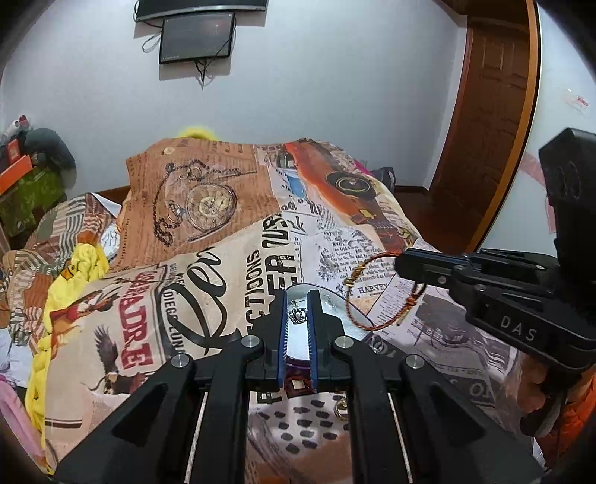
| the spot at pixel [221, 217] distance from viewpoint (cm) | 51 |
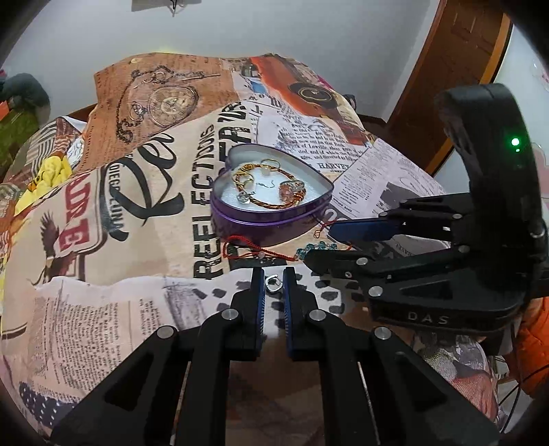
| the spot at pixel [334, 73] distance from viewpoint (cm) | 135 |
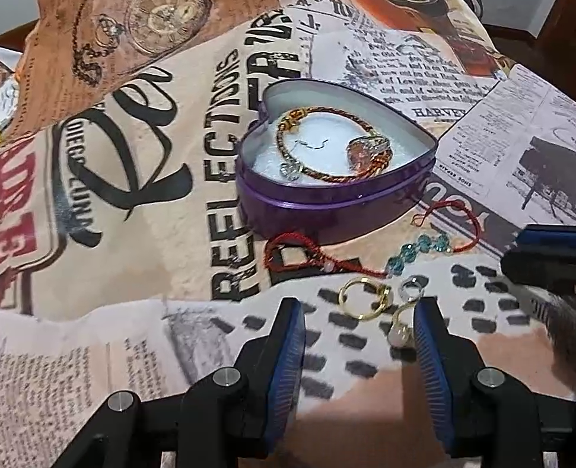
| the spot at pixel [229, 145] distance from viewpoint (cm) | 22 |
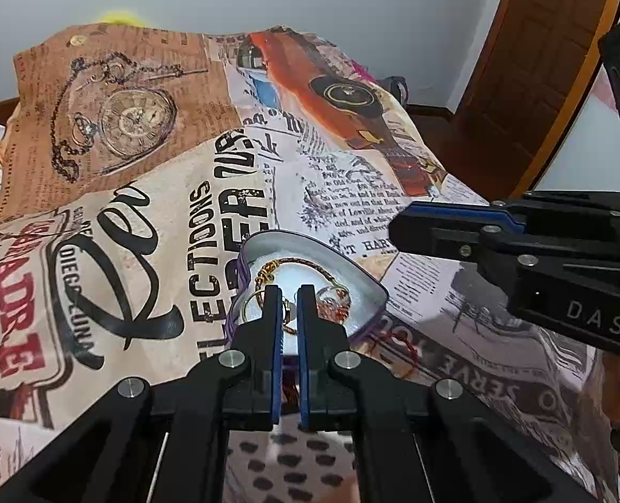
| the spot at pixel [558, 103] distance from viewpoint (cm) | 128 |
